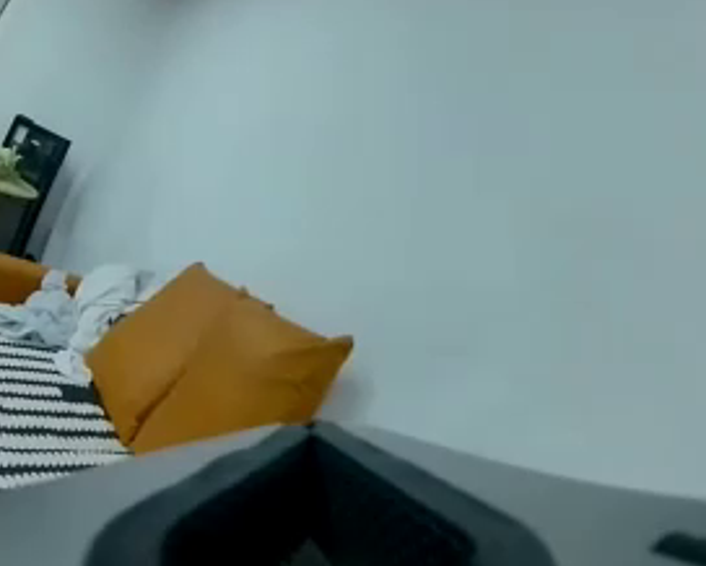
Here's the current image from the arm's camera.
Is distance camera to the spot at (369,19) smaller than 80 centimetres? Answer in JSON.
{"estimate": false}
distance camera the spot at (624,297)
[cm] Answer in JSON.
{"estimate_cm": 63.7}
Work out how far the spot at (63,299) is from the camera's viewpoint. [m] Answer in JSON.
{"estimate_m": 1.068}
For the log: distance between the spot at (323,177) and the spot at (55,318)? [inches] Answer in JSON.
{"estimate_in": 36.3}
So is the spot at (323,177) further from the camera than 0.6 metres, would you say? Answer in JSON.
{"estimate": true}
